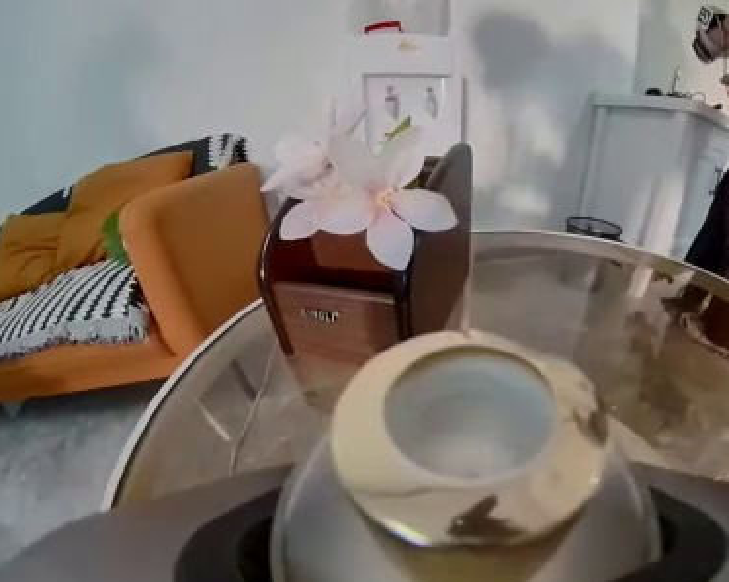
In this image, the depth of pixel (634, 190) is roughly 84.3 centimetres.
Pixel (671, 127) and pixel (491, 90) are 70.4 centimetres apart.
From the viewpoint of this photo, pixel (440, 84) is 72.6 centimetres away.
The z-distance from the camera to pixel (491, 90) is 97.7 centimetres.
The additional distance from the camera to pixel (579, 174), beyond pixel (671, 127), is 51.0 centimetres.
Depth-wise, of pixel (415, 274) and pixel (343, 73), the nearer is pixel (415, 274).
